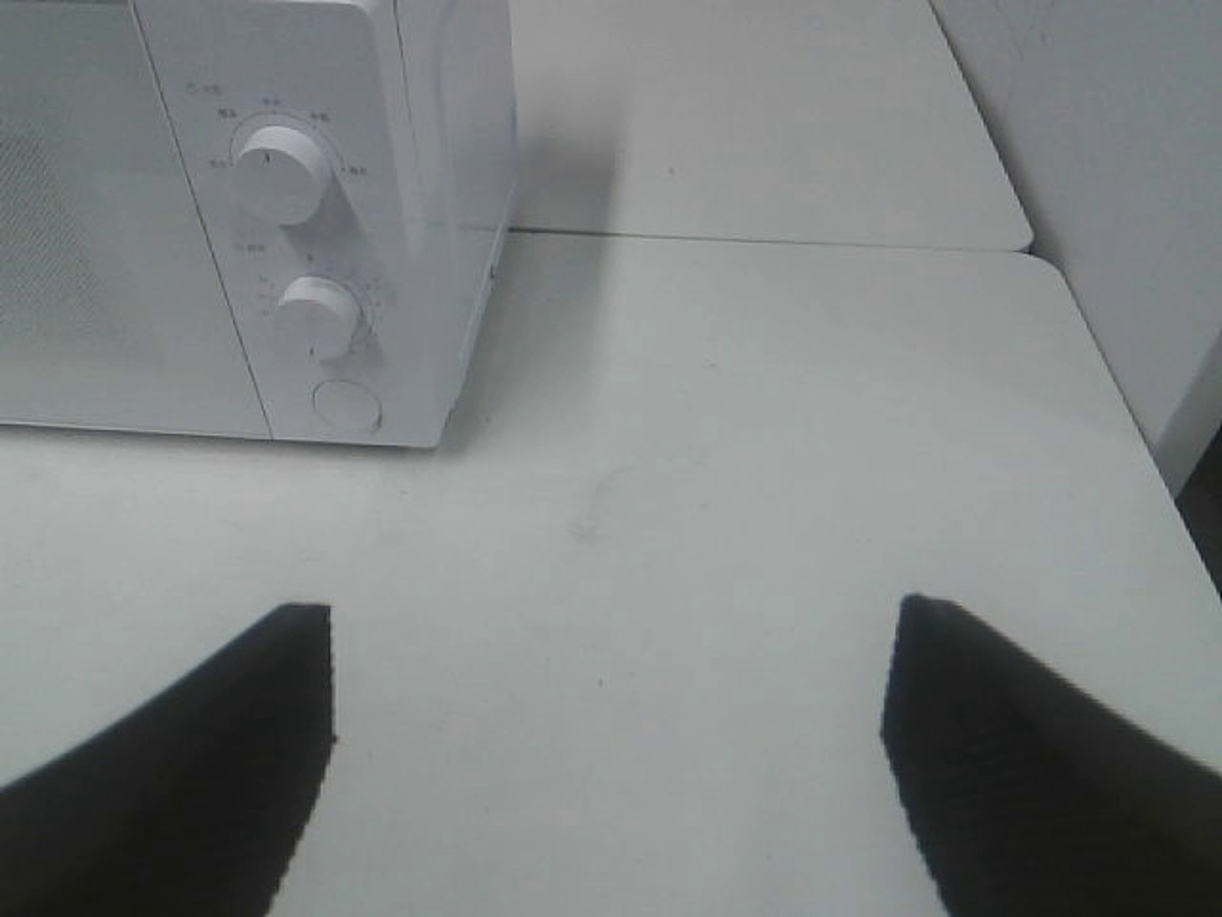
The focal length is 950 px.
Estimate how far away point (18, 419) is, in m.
0.530
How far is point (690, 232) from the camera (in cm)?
70.7
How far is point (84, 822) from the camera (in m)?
0.071
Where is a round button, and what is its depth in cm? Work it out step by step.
Position in the image: (281, 170)
Edges: (260, 217), (302, 132)
Apparent size = √((302 − 260)² + (217 − 132)²) = 95 px
Actual size ≈ 4.0 cm
Distance = focal length × actual size ÷ apparent size = 950 × 4.0 ÷ 95 = 40.0 cm
